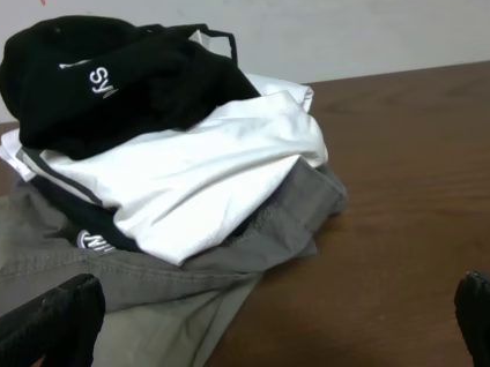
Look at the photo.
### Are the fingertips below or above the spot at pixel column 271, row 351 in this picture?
Above.

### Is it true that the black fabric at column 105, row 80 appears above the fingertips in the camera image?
Yes.

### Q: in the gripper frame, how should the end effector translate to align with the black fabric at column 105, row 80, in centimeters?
11.1 cm to the left; 1.3 cm up.

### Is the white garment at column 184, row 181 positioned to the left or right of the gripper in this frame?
Left.

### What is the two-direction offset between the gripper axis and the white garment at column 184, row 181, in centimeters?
6.4 cm to the left; 5.0 cm down.

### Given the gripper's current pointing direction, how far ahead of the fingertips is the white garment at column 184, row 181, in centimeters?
14.6 cm.

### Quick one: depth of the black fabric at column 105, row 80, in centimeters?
23.6 cm.

